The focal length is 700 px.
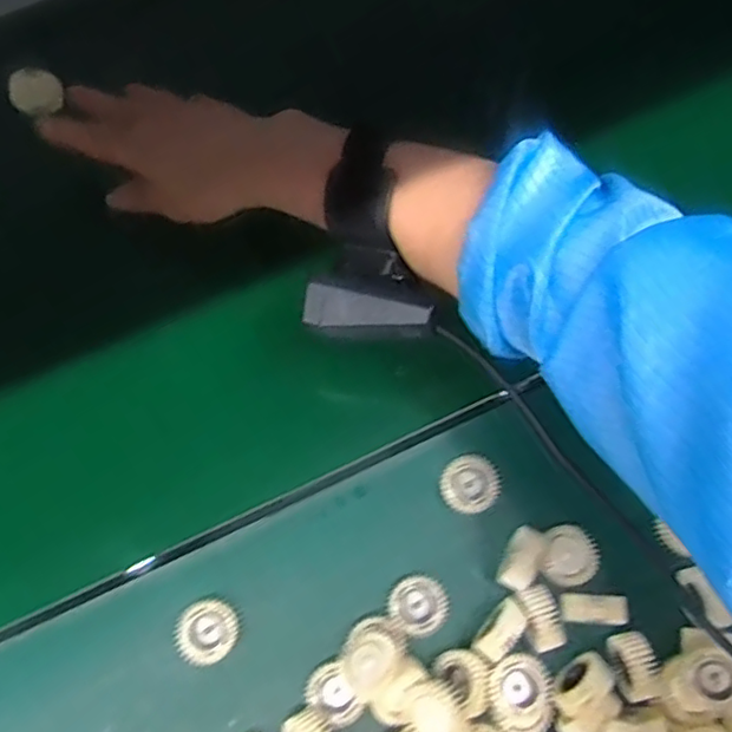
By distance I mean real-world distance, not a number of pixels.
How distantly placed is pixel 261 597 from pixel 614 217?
261 mm

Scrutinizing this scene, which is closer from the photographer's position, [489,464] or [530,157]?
[530,157]

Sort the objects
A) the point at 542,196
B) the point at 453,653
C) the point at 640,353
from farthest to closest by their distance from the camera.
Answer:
the point at 453,653
the point at 542,196
the point at 640,353

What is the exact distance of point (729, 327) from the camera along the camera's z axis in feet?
0.840

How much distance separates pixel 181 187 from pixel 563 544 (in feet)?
0.949

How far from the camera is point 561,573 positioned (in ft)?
1.224

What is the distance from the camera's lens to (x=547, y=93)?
897 millimetres

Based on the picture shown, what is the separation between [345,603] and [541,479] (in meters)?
0.128

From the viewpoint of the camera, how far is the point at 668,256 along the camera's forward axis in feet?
0.903

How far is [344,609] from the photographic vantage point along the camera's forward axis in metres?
0.380

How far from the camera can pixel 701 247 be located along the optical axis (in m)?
0.279

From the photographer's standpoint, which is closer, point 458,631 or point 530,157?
point 530,157

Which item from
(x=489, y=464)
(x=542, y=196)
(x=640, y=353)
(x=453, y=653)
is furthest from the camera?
(x=489, y=464)

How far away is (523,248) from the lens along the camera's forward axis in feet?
0.970

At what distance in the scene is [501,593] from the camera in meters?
0.377

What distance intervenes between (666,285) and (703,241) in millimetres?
30

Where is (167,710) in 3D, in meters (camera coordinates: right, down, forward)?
(-0.103, 0.179, 0.362)

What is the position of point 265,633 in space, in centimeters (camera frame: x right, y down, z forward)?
(-5.4, 14.3, 37.3)

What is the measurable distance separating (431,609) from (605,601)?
0.089 metres

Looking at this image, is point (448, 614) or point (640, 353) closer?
point (640, 353)

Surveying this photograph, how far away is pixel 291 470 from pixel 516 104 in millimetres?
547

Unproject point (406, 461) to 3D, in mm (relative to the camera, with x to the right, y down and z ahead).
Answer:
(23, 54, 396)

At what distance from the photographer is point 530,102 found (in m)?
0.900
